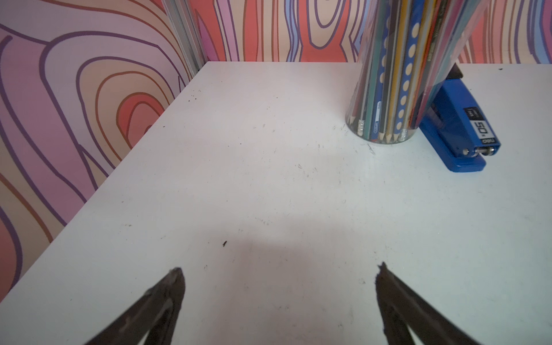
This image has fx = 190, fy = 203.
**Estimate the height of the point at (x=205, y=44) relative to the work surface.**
0.9 in.

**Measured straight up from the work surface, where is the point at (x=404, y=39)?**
4.1 in.

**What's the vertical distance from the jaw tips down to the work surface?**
2.6 in.

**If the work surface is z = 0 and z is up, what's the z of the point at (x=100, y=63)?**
3.0 in.

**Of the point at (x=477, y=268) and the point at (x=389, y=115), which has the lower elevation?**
The point at (x=477, y=268).

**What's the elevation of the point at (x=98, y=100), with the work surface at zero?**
1.8 in.

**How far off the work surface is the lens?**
6.8 in.

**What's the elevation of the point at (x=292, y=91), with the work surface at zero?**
0.0 in.

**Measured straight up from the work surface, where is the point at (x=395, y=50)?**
3.8 in.

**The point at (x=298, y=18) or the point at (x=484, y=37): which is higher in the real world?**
The point at (x=298, y=18).

